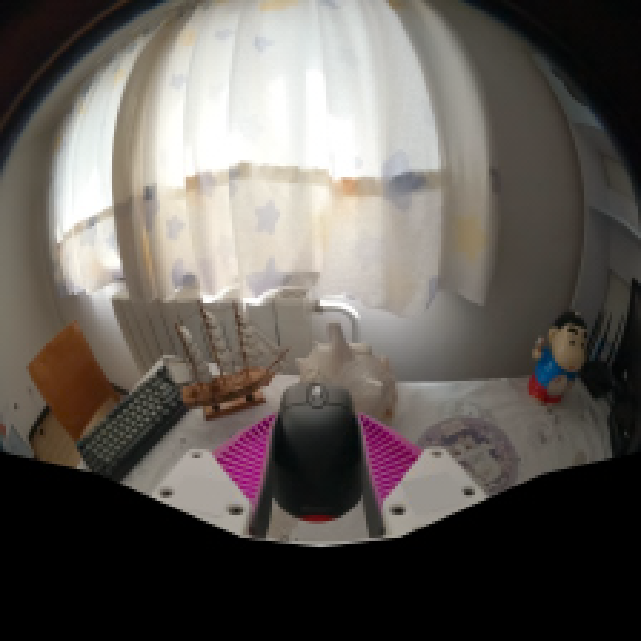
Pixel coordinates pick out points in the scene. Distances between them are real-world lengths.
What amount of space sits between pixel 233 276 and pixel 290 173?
1.090 ft

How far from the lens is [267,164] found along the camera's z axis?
52.2 centimetres

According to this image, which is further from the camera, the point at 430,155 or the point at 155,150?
the point at 155,150

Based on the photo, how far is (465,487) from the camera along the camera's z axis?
63 mm

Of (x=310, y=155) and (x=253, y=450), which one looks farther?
(x=310, y=155)

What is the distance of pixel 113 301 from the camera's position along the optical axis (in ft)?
2.48

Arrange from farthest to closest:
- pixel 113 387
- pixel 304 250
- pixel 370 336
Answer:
pixel 113 387 > pixel 370 336 > pixel 304 250

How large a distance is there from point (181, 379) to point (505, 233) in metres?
0.81

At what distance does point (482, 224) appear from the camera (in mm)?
464

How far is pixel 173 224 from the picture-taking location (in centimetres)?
65.3

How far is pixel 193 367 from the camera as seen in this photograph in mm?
369

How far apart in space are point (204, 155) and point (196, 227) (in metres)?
0.20

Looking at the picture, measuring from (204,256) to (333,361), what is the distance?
0.47 metres

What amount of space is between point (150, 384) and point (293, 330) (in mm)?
406

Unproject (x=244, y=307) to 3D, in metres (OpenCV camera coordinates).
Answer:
(-0.214, -0.034, 0.683)

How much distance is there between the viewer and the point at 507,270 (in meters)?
0.55

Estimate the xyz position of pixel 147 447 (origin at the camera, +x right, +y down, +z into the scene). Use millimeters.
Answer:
(-323, 239, 331)

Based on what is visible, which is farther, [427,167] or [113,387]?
[113,387]

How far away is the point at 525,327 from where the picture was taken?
0.62 m

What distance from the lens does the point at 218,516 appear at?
0.06 m

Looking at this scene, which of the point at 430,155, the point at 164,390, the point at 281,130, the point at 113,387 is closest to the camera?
the point at 430,155

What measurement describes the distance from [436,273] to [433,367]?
0.36 m

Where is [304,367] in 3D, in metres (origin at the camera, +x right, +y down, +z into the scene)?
(-0.029, 0.086, 0.441)
